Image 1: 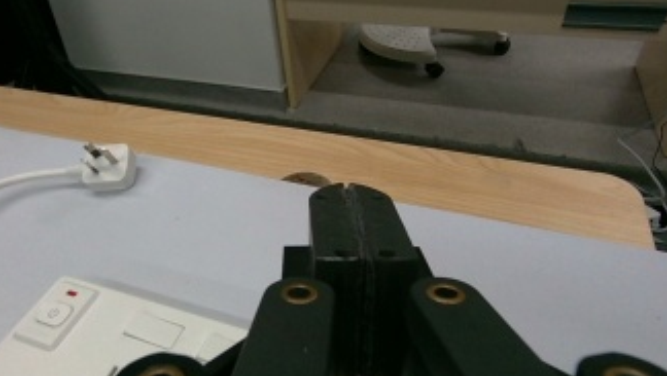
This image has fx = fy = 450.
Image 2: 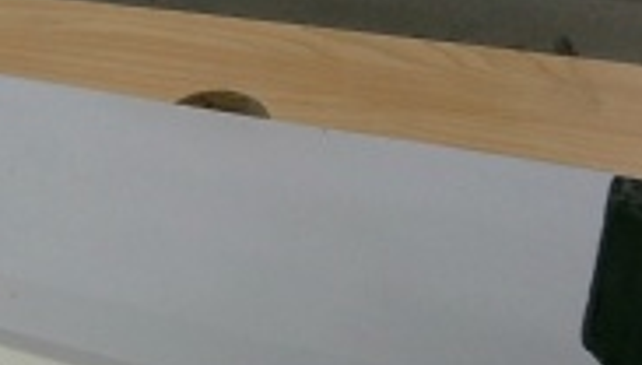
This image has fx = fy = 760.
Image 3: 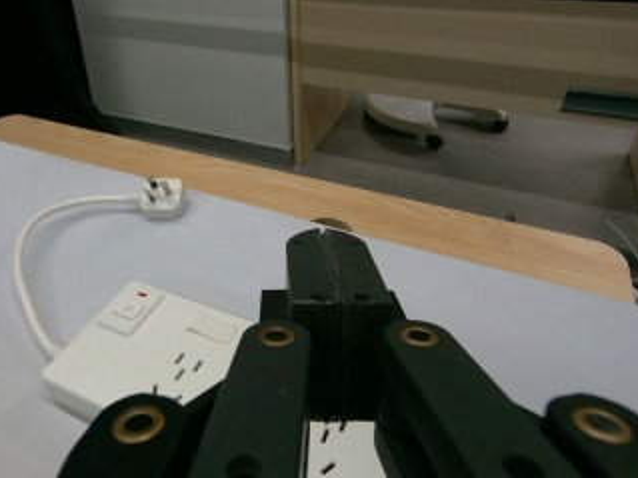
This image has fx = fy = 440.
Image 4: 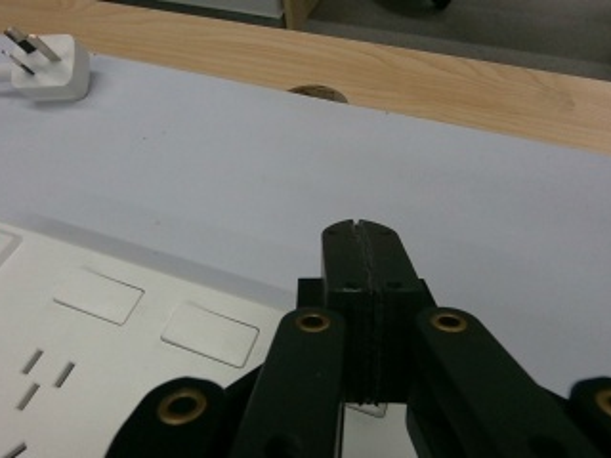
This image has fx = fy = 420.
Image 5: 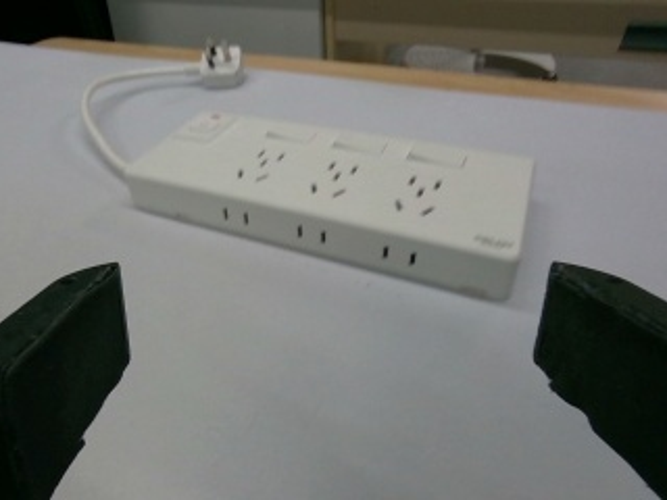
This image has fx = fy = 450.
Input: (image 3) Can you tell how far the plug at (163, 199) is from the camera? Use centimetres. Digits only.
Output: 37.9
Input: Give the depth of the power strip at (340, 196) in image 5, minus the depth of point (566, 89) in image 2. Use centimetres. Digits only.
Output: -13.3
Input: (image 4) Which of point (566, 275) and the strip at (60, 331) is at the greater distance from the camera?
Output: point (566, 275)
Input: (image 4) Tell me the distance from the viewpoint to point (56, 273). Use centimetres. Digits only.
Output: 15.1
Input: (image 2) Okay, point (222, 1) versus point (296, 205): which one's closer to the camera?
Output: point (296, 205)
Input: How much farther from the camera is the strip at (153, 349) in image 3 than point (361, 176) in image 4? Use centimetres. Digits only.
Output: 4.9
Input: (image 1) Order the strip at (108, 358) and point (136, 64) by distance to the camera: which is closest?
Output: strip at (108, 358)
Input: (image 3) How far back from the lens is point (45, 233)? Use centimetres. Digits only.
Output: 37.1
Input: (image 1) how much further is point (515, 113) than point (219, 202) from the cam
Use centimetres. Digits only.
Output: 119.7
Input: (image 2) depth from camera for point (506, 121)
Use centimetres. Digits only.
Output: 34.1
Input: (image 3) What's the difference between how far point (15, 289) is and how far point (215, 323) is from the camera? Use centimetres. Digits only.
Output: 5.1
